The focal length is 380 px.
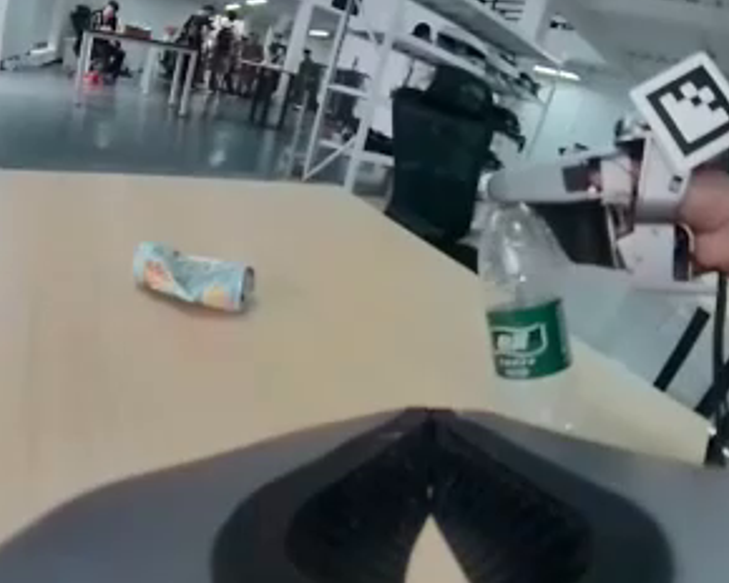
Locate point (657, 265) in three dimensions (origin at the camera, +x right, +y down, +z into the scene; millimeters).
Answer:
(209, -13, 224)

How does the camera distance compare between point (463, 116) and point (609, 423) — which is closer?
point (609, 423)

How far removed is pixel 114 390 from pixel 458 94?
1340 millimetres

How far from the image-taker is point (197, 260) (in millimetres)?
458

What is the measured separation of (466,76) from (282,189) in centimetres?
82.8

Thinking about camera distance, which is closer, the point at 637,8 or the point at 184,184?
the point at 184,184

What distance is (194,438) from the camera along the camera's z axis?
0.303 metres

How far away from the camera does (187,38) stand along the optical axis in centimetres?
471.2

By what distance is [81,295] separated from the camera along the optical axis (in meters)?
0.397

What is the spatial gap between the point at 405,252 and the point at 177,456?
1.816ft

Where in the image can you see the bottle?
(529, 327)

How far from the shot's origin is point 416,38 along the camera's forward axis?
1834 millimetres

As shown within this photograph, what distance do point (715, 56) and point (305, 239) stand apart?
4892 mm

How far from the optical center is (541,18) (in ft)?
8.722

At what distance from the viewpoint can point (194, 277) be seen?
1.432ft

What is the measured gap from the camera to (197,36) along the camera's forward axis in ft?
15.440

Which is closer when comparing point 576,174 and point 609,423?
point 576,174

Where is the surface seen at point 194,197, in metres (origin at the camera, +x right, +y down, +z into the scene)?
(-0.343, -0.180, 0.719)
